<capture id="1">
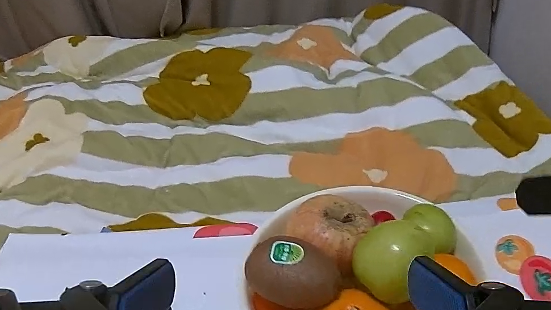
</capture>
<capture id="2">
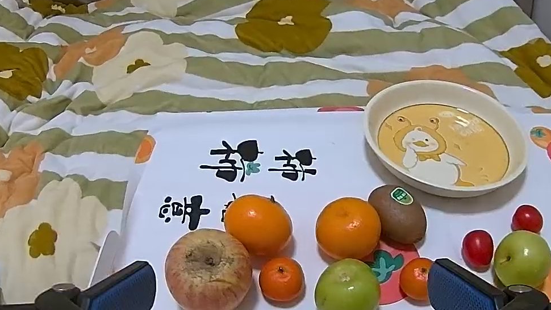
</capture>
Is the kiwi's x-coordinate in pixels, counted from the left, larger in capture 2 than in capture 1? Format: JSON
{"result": "yes"}

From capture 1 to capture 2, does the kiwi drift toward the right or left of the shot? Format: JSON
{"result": "right"}

